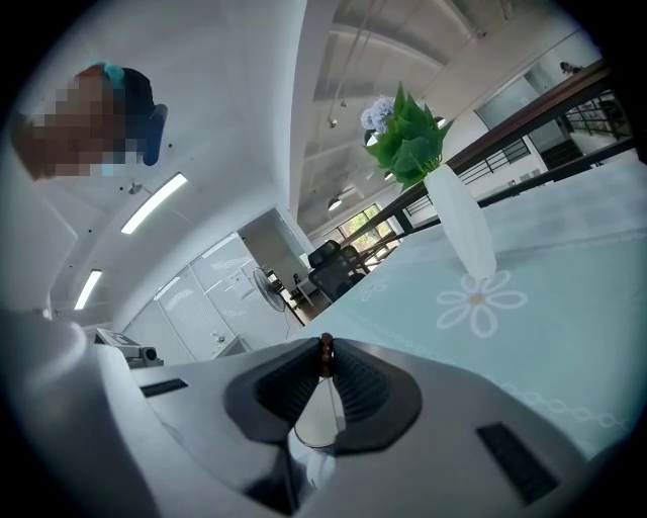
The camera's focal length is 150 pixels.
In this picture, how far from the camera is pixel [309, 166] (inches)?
Approx. 144.9 in.

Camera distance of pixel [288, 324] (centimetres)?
Approx. 252.6 cm.

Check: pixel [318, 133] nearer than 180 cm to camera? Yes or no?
No.

